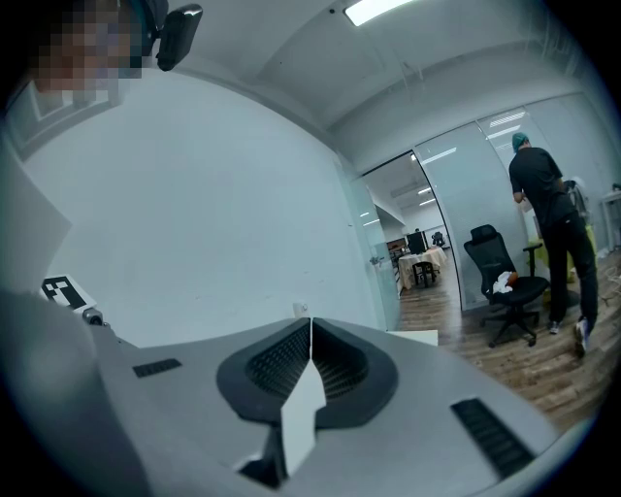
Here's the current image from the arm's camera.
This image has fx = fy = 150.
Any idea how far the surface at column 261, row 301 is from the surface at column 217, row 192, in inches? Approximately 20.1 in.
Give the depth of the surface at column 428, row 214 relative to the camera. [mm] Close to 3525 mm.
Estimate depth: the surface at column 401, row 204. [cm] The depth is 364.0 cm.
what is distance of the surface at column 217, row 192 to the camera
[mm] I'd say 556 mm.
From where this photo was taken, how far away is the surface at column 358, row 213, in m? Roughly 1.484 m from the viewpoint.
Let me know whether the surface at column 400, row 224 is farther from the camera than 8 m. No
